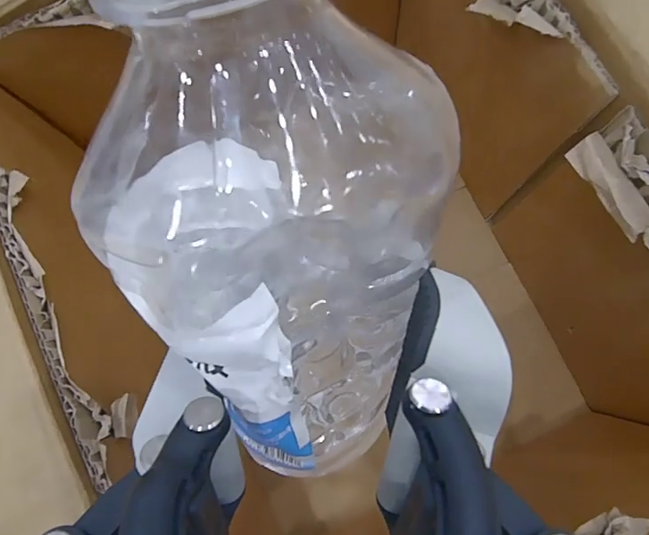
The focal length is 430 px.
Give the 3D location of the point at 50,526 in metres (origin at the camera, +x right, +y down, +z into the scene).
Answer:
(-0.098, 0.093, 0.147)

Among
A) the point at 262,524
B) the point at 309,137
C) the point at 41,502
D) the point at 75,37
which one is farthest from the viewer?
the point at 262,524

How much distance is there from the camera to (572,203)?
0.695 feet

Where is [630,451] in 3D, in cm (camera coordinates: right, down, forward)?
(15.8, 9.6, 21.3)

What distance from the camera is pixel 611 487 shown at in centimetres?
19.1

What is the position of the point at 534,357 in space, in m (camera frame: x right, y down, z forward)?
(0.144, 0.066, 0.293)

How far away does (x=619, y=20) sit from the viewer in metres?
0.16

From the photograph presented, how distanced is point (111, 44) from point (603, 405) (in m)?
0.35

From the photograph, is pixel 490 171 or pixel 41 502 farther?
pixel 490 171

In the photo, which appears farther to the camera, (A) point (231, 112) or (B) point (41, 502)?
(B) point (41, 502)

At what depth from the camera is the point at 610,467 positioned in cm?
20.7

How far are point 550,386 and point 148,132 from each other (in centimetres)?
30.3

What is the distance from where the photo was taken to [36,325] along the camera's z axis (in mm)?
164

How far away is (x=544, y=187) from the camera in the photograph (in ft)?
0.74

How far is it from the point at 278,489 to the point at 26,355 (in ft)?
0.63

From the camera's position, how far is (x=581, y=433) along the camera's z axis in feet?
0.85

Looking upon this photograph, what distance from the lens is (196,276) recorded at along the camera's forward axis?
7.5 centimetres

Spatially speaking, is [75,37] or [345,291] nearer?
[345,291]

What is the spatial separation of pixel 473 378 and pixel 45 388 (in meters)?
0.15

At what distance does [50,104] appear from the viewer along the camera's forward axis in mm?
219

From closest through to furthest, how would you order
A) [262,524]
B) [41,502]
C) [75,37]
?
[41,502] < [75,37] < [262,524]

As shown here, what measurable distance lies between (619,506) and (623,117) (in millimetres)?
161

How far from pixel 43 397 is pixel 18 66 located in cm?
15.1
